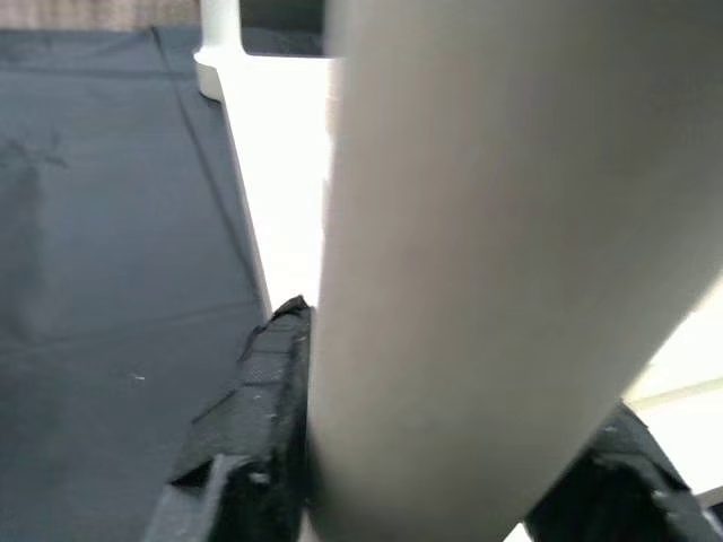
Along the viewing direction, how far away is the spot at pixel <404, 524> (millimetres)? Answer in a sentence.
The photo places the spot at pixel <404, 524> at a depth of 60 millimeters.
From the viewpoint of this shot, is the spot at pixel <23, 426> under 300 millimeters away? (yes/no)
yes
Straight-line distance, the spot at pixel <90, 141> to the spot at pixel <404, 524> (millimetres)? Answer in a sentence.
The distance from the spot at pixel <90, 141> to the spot at pixel <404, 524> is 396 millimeters.
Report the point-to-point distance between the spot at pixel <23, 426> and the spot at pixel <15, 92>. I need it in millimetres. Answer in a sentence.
The segment joining the spot at pixel <23, 426> and the spot at pixel <15, 92> has a length of 351 millimeters.
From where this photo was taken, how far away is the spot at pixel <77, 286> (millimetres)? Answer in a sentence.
Along the camera's viewing axis, the spot at pixel <77, 286> is 254 millimeters out.
